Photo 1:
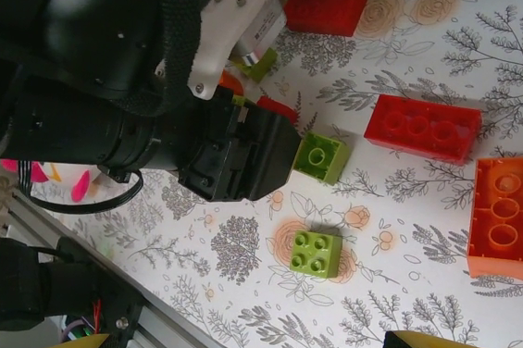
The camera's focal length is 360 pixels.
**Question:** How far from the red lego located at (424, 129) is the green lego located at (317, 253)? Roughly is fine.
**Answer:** 4 in

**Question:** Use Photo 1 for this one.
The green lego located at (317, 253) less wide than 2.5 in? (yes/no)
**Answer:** Yes

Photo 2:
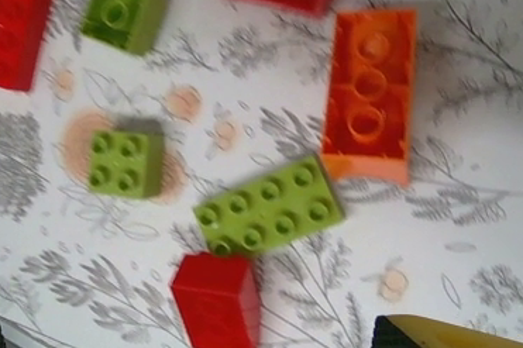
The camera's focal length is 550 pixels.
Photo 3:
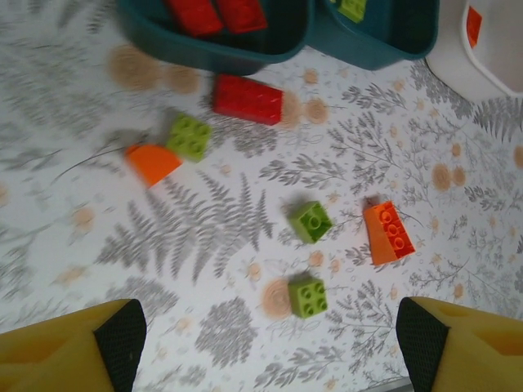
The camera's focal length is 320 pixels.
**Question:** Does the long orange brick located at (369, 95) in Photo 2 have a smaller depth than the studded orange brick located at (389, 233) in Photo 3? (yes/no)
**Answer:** Yes

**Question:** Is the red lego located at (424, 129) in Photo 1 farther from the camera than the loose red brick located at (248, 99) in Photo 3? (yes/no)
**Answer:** No

